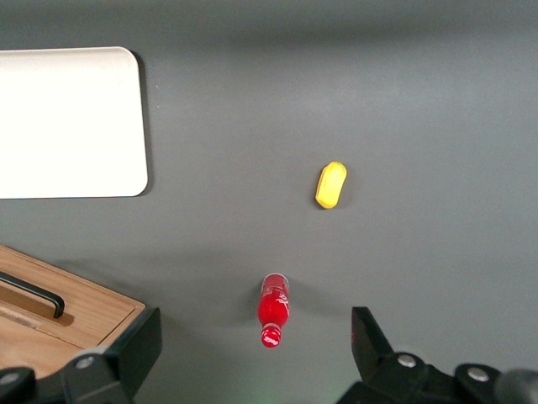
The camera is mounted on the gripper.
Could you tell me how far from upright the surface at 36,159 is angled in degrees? About 90 degrees
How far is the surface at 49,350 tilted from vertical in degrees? About 10 degrees
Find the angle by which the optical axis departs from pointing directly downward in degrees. About 9 degrees
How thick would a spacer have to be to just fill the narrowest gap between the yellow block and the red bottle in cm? About 15.5cm
